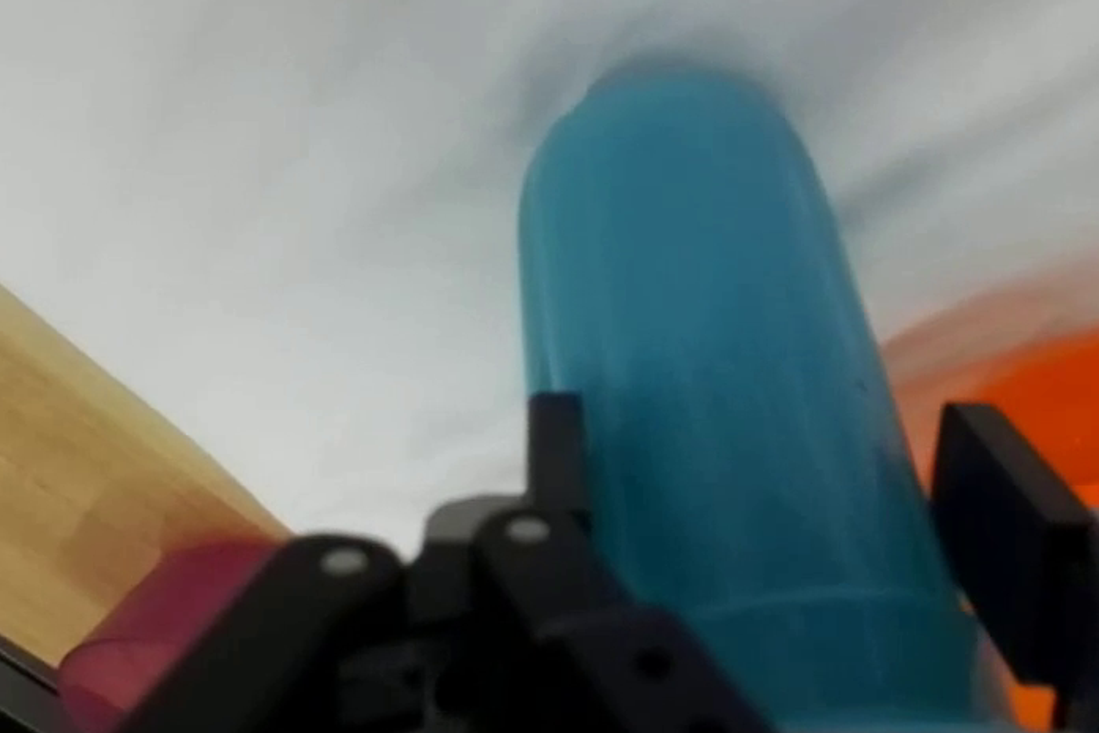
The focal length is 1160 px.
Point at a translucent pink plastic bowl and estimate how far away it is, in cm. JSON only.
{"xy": [115, 664], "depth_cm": 35.5}
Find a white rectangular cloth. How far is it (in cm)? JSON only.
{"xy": [193, 21], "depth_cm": 23.6}
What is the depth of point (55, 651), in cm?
48.3
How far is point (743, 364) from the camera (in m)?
0.162
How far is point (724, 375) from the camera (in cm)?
16.1
